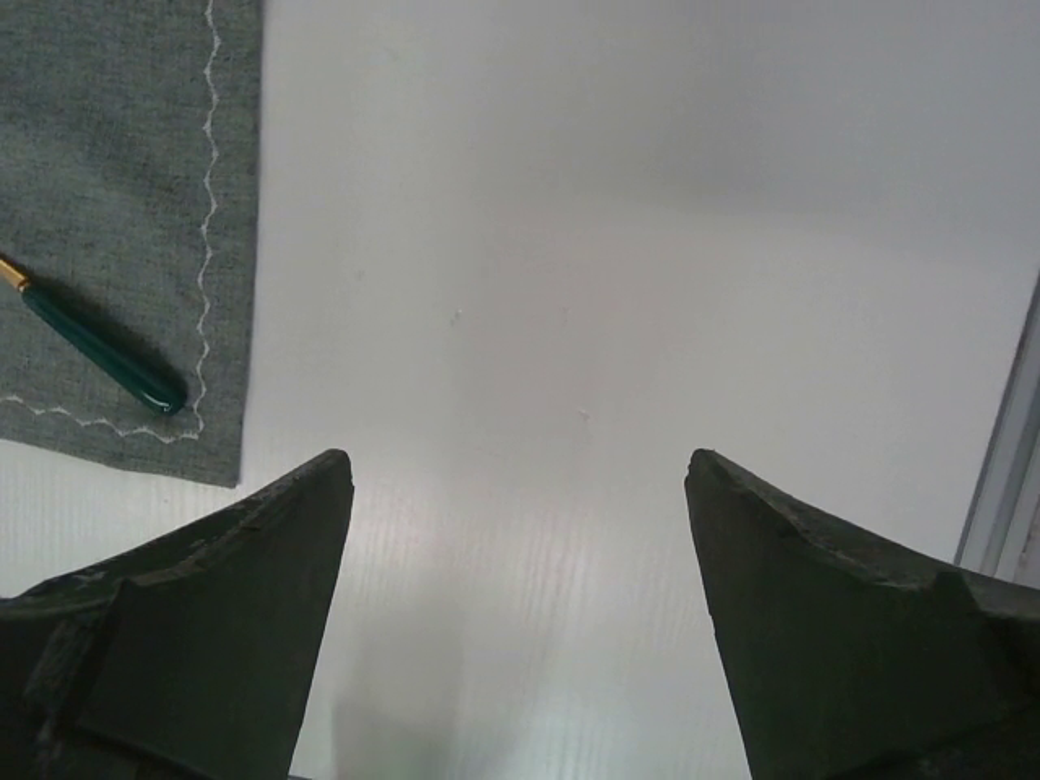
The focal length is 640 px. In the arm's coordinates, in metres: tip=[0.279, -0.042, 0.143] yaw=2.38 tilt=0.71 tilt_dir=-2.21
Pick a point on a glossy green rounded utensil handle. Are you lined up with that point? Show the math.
Glossy green rounded utensil handle: at (156, 390)
Where the gripper would land if lowered straight down: (548, 371)
Error right in the image ≈ -0.179 m
Error up in the image ≈ -0.011 m
Image right, in the arm's axes = (cos(yaw), sin(yaw)) = (cos(2.38), sin(2.38)) = (-0.724, 0.690)
Image up, in the arm's axes = (-sin(yaw), cos(yaw)) = (-0.690, -0.724)
Move = error right × image right + error up × image up = -0.179 × (-0.724, 0.690) + (-0.011) × (-0.690, -0.724) = (0.137, -0.116) m
Goal = tip + move = (0.279, -0.042) + (0.137, -0.116) = (0.416, -0.158) m
Distance to move = √(0.137² + (-0.116)²) = 0.180 m
Lined up (within 0.02 m)? 0.180 ≥ 0.02, so no
